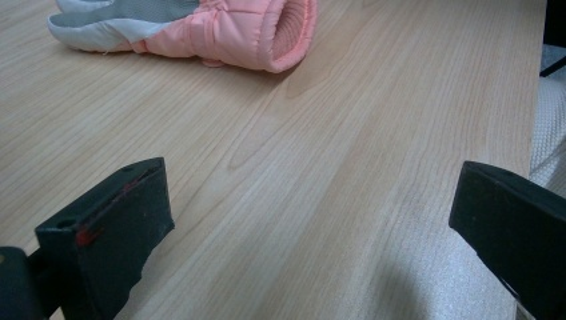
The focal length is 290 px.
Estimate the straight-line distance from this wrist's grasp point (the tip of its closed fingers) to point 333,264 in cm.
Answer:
3.5

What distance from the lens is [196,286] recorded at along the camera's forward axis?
112mm

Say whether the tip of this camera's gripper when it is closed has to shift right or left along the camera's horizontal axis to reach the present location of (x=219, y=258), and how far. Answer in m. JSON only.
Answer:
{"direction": "left", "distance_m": 0.036}

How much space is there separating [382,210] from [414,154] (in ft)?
0.125

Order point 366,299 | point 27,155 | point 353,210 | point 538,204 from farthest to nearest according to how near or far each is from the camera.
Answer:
point 27,155, point 353,210, point 366,299, point 538,204

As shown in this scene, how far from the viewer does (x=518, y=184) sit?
0.071 metres

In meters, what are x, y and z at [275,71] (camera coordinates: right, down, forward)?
(-0.004, -0.054, 0.174)

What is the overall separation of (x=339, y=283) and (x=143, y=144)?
123mm

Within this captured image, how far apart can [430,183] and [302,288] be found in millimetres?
77

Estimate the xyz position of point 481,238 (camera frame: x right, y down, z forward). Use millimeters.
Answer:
(54, 21, 79)

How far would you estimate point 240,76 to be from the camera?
192 mm

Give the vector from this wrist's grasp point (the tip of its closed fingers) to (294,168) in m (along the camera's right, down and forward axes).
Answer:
(-0.004, -0.003, 0.030)

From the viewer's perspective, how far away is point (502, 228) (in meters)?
0.072

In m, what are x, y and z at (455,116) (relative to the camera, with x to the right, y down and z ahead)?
(0.096, -0.024, 0.160)

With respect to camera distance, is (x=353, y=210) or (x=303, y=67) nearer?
(x=353, y=210)

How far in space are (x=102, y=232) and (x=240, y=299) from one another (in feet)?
0.211

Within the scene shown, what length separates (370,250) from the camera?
117 millimetres

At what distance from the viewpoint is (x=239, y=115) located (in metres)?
0.169

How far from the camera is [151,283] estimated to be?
0.371ft

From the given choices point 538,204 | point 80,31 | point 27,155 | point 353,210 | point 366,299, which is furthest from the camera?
point 80,31

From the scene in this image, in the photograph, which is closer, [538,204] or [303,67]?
[538,204]

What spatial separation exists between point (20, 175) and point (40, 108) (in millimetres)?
55

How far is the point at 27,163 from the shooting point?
155 millimetres

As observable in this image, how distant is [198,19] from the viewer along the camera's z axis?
0.566 feet

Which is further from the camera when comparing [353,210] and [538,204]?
[353,210]

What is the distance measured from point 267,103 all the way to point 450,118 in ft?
0.340

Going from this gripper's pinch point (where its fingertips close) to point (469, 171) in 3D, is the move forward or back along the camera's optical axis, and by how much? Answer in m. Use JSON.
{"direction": "back", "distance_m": 0.032}
